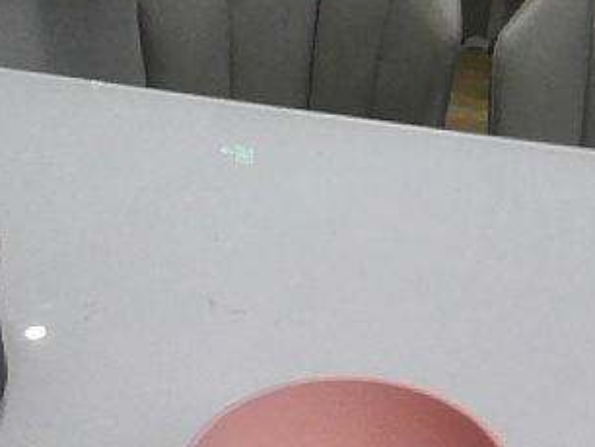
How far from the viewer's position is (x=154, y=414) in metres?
0.503

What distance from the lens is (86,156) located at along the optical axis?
2.772ft

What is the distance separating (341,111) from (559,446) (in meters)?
0.998

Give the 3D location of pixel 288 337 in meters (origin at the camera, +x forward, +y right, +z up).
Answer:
(0.575, -0.005, -0.069)

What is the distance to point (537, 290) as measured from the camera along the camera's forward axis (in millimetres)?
631

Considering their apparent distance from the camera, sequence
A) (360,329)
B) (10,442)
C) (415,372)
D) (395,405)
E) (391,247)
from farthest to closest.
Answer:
(391,247) > (360,329) > (415,372) > (10,442) > (395,405)

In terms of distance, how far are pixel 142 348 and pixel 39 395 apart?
0.216 ft

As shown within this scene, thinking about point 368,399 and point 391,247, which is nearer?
point 368,399

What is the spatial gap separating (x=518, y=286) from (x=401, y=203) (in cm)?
15.5

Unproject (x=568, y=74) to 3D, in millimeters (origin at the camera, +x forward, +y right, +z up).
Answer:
(1238, 353, 194)

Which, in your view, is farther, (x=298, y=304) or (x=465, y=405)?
(x=298, y=304)

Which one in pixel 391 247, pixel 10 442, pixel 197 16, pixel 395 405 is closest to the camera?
pixel 395 405

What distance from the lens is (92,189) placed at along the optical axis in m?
0.778

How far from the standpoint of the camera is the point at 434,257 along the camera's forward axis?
676 mm

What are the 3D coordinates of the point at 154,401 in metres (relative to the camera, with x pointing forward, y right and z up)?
(0.514, -0.076, -0.095)

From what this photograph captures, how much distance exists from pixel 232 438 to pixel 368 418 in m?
0.064

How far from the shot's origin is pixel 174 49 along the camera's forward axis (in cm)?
141.6

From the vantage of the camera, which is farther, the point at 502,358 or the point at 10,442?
the point at 502,358

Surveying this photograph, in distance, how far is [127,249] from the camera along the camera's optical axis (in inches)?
26.77

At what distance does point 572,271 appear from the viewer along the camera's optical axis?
65.5 centimetres

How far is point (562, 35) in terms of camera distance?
122.7 cm

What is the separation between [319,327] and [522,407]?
0.449 ft

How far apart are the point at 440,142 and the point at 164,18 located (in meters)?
0.640
